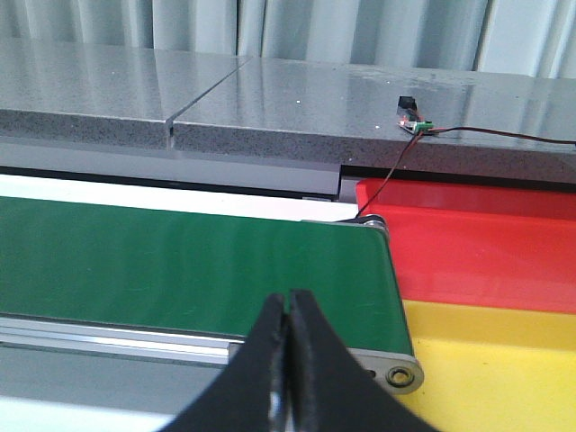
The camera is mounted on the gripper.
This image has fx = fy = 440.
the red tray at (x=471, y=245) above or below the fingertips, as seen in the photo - Above.
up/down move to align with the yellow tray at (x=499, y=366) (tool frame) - Down 17 centimeters.
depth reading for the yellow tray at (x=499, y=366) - 34 centimeters.
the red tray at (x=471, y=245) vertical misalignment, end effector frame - Down 15 centimeters.
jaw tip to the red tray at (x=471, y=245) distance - 45 centimeters.
